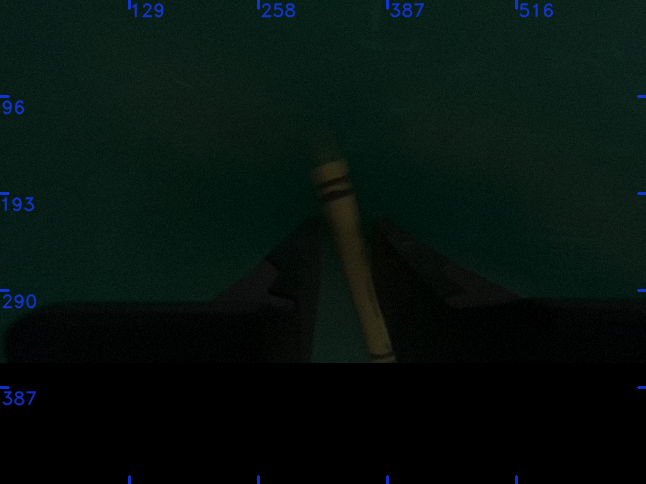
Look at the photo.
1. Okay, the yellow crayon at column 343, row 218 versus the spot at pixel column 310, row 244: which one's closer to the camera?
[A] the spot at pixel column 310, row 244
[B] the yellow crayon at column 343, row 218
[A]
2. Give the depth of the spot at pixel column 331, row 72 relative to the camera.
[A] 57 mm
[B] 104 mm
[B]
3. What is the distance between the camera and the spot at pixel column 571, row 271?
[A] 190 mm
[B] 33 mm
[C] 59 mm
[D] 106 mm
[D]
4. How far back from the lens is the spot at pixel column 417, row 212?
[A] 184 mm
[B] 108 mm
[B]
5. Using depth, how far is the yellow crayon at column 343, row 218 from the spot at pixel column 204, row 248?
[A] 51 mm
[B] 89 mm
[A]
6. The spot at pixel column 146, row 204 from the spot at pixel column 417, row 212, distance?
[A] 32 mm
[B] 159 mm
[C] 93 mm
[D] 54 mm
[C]
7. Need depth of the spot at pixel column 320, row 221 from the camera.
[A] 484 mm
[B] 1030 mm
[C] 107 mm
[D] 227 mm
[C]
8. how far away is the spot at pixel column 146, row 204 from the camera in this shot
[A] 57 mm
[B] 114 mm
[B]
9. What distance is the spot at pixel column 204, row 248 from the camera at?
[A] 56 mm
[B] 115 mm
[B]
